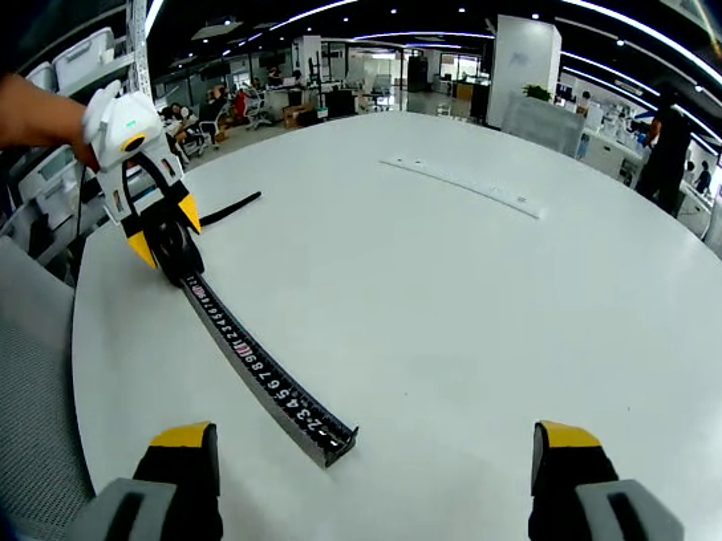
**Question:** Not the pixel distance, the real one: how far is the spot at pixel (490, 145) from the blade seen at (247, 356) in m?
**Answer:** Approximately 0.737m

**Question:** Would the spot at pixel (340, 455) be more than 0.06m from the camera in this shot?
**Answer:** Yep

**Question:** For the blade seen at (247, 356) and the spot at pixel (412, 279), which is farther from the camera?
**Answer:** The spot at pixel (412, 279)

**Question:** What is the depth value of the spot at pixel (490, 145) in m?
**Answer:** Approximately 0.638m

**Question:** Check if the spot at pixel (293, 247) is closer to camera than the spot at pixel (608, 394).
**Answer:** Nope

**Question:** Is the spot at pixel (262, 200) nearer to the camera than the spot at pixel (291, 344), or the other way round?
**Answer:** The spot at pixel (291, 344)

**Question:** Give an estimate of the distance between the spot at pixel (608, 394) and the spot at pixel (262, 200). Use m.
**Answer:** Approximately 0.477m

